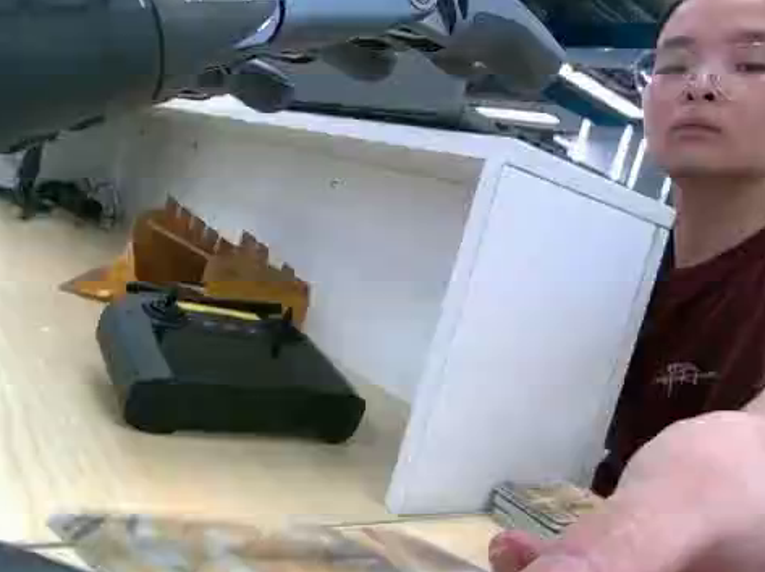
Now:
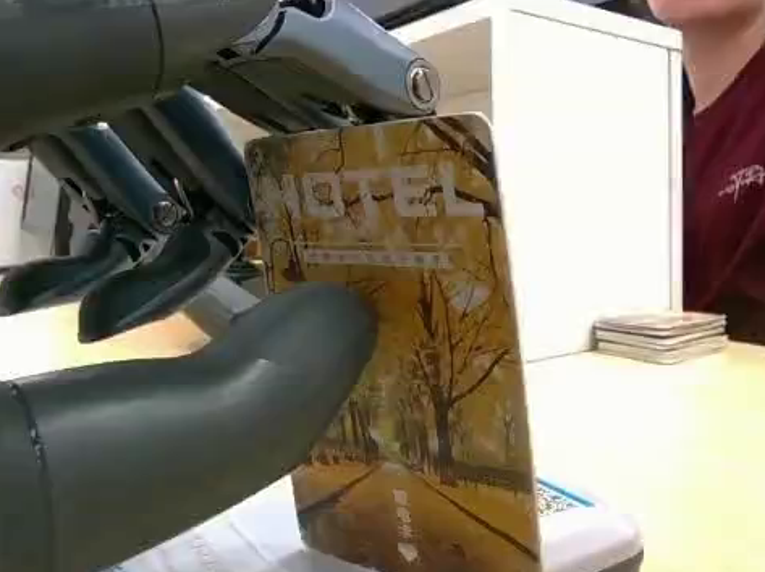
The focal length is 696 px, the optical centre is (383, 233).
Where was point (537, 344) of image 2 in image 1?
[424, 498]
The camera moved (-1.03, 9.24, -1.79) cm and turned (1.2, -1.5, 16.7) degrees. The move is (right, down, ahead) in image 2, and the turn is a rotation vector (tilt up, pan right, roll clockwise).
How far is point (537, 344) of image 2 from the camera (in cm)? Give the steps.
Same point in image 1: (424, 498)
Lens distortion: small
Without the rotation = (424, 498) rotated by (-1.2, 1.5, -16.7) degrees = (520, 490)
Disparity in y = 490 - 344 = 146 px
Pixels from centre = 490 - 233 = 257 px
Depth = (focal length × move down - pixels from centre × move ahead) / disparity = (696 × 9.24 - 257 × (-1.79)) / 146 = (6431.04 - (-460.03)) / 146 = 6891.07 / 146 = 47.2 cm
